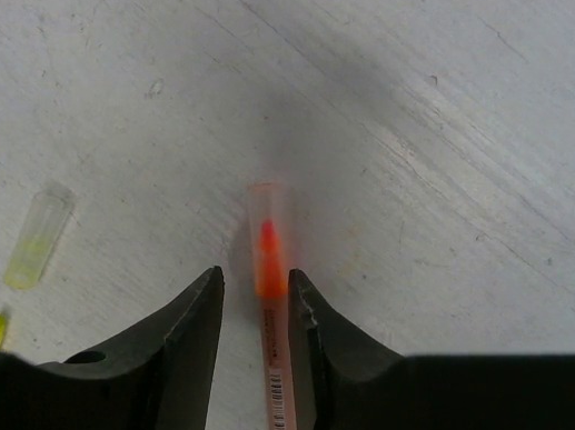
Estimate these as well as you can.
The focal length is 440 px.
* **the counter @ (473, 123) camera distance:** 141 millimetres
* **the orange pen @ (276, 390) camera depth:** 160 millimetres
* **the spot at (228, 232) depth value:** 159 millimetres
